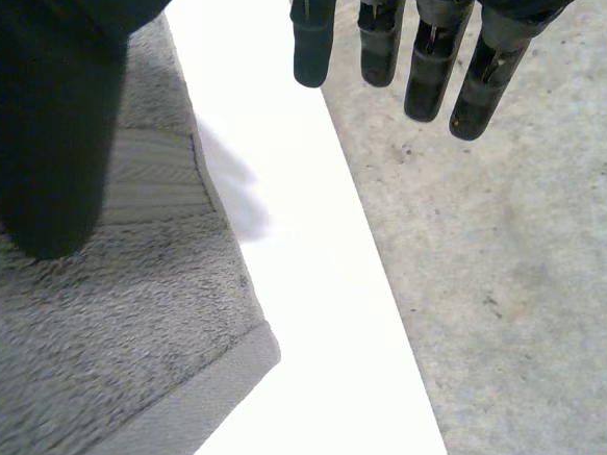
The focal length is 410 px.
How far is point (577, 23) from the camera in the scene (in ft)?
1.442

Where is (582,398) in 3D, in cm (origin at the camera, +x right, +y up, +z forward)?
(30.5, -18.7, 44.8)

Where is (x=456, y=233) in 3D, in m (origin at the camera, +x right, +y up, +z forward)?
(0.182, -0.007, 0.490)

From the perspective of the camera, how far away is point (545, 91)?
0.452 metres

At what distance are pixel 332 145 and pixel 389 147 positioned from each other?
0.075 meters

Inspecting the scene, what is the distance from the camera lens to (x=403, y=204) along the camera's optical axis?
0.512 m

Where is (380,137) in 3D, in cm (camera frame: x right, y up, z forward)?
(9.7, 11.3, 52.0)

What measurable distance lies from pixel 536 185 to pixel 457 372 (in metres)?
0.236

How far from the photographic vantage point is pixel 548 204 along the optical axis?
1.492 ft

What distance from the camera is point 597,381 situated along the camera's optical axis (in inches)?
17.44

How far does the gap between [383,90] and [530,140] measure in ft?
0.591

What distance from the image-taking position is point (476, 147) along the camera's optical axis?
480 mm

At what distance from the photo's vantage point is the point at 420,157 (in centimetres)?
50.3

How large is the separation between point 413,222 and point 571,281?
0.180 meters

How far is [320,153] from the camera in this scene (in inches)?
17.83

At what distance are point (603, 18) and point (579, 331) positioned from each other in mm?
335

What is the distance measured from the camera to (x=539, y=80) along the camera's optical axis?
0.454 m

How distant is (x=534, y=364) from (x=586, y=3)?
1.302 feet
